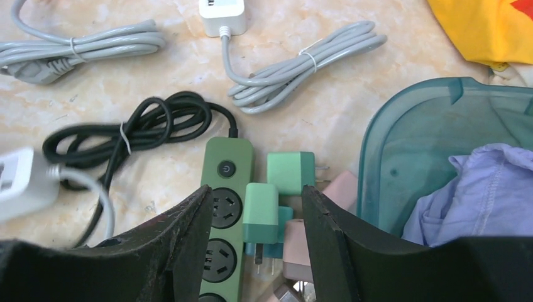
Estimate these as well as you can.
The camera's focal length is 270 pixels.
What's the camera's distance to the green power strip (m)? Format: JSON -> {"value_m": 0.254}
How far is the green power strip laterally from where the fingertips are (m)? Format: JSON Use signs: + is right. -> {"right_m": -0.031}
